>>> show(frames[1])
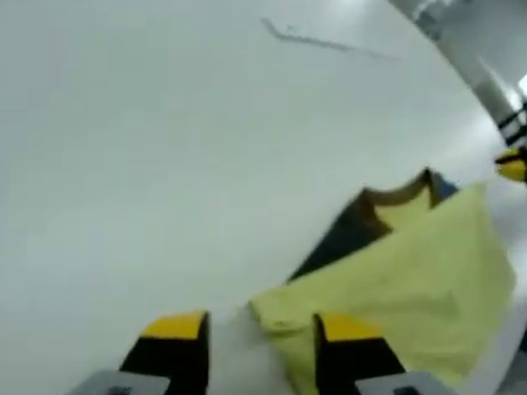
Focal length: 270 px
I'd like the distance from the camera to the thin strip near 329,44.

Around 34.6 cm

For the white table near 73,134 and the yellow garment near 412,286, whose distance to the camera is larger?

The yellow garment

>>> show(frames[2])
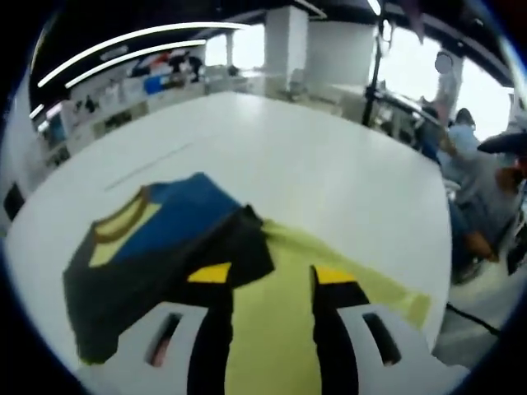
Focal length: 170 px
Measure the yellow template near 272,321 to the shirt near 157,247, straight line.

Around 15.1 cm

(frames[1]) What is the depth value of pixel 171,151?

Around 18.5 cm

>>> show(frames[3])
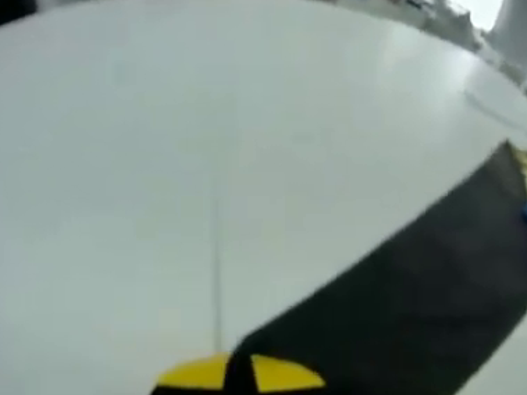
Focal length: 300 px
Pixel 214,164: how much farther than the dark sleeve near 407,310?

Around 6.0 cm

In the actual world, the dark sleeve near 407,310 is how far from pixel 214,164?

Around 15.0 cm

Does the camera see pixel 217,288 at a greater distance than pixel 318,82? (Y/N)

N

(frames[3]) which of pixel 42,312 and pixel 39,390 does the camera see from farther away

Pixel 42,312

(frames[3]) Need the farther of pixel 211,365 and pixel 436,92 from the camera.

Pixel 436,92

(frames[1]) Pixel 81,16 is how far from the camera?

Around 22.0 cm

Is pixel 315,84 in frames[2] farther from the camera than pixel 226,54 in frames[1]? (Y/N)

Y

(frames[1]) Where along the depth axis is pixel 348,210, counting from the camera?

Around 20.7 cm

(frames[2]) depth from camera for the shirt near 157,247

Around 17.0 cm

